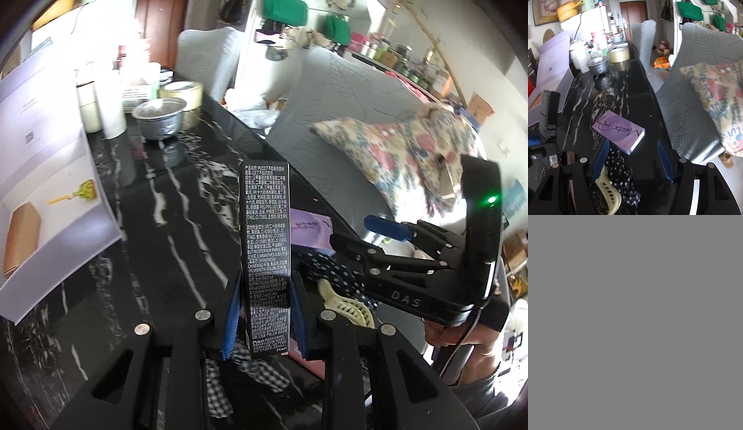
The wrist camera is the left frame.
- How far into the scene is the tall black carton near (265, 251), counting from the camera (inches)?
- I'd estimate 4.0 inches.
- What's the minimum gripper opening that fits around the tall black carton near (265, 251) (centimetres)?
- 2.6 centimetres or so.
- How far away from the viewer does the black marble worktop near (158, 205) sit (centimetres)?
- Its depth is about 22.0 centimetres.
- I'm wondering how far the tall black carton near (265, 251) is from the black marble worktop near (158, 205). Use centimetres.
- That's roughly 17.7 centimetres.
